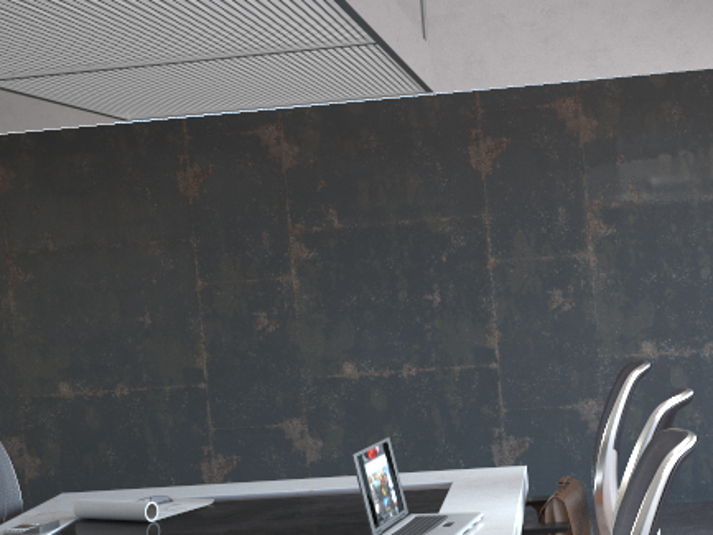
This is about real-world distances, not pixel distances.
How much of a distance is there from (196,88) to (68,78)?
685mm

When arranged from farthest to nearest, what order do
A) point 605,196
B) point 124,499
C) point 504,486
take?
point 605,196 > point 124,499 > point 504,486

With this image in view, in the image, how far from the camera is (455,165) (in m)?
8.76

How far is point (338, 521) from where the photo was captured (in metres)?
4.88

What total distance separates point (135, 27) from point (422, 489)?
2.14 m

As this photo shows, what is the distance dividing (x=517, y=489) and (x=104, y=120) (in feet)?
15.6

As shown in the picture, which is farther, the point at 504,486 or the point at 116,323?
the point at 116,323

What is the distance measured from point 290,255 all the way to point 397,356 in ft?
2.93

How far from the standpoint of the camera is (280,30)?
4352 millimetres

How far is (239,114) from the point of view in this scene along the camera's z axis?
8.94 meters

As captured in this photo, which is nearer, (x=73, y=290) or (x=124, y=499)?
(x=124, y=499)

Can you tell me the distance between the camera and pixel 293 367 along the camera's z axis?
892 centimetres

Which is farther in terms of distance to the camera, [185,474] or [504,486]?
[185,474]

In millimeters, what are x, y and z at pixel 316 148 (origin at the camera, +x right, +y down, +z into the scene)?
(-238, -717, 8874)

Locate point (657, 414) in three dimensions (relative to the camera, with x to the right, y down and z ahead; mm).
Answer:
(844, 411, 4065)

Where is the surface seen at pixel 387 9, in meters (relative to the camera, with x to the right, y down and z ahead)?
(0.10, -0.84, 4.76)

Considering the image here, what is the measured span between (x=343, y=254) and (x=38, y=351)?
79.5 inches

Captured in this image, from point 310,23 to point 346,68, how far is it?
3.64 ft

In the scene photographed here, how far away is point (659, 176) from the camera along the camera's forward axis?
858 centimetres

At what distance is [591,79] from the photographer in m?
8.62

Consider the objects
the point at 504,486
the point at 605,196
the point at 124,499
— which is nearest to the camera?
the point at 504,486

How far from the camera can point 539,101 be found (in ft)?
28.5

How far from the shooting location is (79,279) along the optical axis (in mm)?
9105
